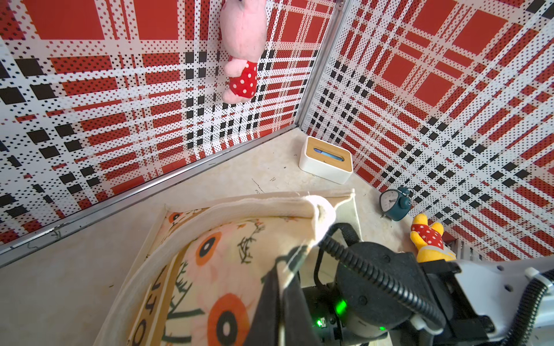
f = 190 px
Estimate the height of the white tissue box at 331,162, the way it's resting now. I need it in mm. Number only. 62
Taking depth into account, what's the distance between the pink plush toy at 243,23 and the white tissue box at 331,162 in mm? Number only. 456
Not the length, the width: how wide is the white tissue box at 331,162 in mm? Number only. 130
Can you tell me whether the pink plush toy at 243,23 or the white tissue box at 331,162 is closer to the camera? pink plush toy
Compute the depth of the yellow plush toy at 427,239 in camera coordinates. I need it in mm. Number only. 558
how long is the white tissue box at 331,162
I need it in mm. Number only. 185
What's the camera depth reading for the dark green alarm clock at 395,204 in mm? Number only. 612
